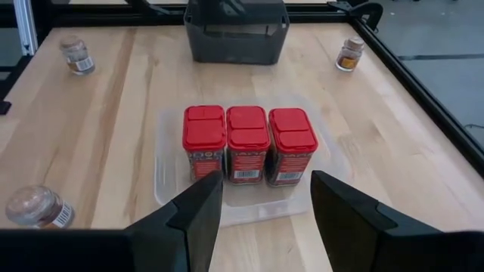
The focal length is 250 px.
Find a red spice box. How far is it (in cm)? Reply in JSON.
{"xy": [295, 140], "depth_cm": 26.8}
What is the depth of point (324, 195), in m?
0.090
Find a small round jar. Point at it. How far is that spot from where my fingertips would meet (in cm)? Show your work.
Where the fingertips would meet: at (266, 178), depth ≈ 10.9 cm
Small round jar: at (72, 45), depth ≈ 41.3 cm
Forward = object depth - fingertip depth = 41.3 - 10.9 = 30.4 cm
Right of the fingertips ≈ -29.9 cm
Down from the fingertips ≈ -17.3 cm
Distance = sqrt(forward^2 + right^2 + down^2) = sqrt(30.4^2 + (-29.9)^2 + (-17.3)^2) = 46.0 cm
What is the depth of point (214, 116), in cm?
28.5
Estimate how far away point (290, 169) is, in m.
0.293
